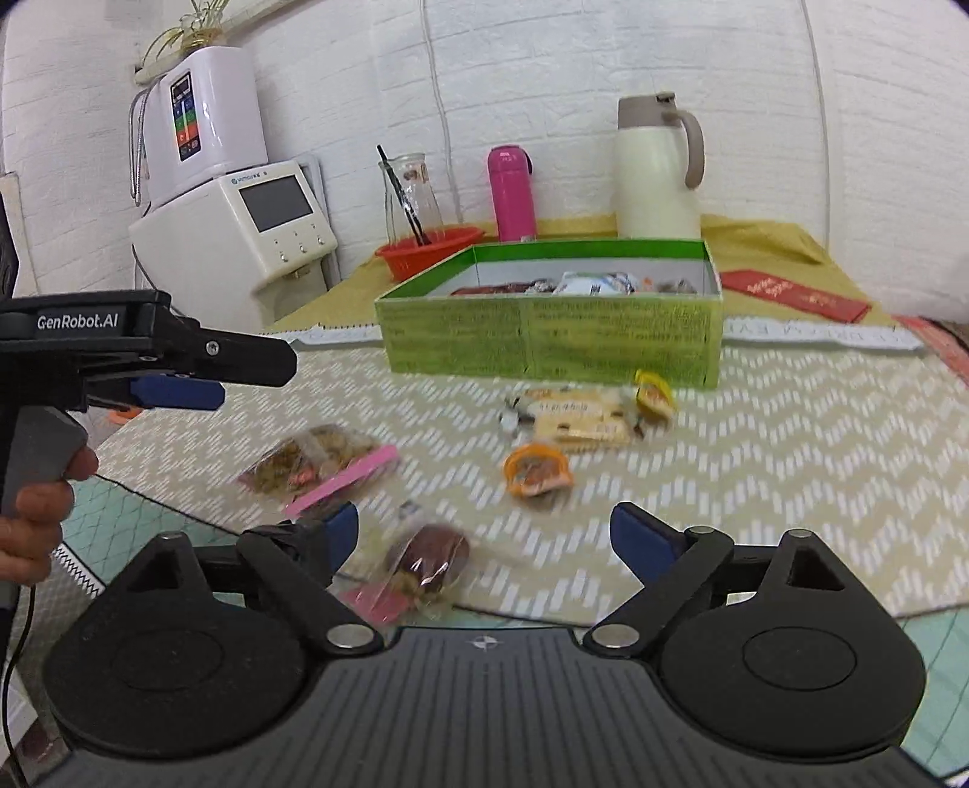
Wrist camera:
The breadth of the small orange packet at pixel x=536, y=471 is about 3.6 cm.
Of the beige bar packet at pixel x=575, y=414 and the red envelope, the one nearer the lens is the beige bar packet.
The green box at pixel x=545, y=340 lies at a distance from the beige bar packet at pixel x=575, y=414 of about 7.4 cm.
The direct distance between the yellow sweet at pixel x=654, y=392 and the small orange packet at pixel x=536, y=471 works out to 10.2 cm.
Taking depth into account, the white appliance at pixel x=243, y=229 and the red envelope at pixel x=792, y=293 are 84.1 cm apart.
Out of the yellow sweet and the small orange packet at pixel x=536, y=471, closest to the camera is the small orange packet.
